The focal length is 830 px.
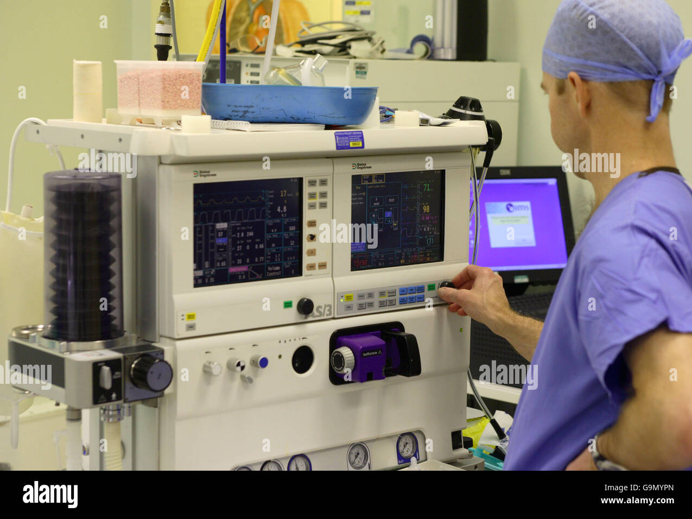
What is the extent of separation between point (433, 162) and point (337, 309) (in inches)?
12.3

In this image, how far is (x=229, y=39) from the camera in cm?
280

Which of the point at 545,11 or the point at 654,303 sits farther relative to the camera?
the point at 545,11

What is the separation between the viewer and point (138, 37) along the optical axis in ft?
9.02

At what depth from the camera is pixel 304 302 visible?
50.4 inches

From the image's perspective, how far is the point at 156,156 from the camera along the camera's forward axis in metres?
1.16

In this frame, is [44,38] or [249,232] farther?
[44,38]

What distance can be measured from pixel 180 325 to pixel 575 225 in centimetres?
231

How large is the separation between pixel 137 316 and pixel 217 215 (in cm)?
20

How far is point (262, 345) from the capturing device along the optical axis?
1.25m

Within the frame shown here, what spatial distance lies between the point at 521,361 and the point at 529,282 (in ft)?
2.24

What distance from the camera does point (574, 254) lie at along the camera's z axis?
1.10m

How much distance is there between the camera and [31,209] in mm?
1361

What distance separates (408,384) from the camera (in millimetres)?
1435

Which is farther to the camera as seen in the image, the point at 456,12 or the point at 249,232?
the point at 456,12

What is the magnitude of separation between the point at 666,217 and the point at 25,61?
2.11m

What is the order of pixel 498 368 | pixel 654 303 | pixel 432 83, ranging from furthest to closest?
pixel 432 83
pixel 498 368
pixel 654 303

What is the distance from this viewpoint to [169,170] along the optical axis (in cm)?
115

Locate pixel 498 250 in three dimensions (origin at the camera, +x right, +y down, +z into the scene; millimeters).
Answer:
(543, -32, 2934)

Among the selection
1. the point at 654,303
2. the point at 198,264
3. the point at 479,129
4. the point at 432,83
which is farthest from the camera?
the point at 432,83

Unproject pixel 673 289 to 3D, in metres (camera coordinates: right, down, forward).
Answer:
(0.38, 0.03, 0.95)

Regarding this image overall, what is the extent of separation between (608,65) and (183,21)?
78.5 inches

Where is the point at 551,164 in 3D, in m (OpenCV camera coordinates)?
(0.82, -0.38, 3.27)
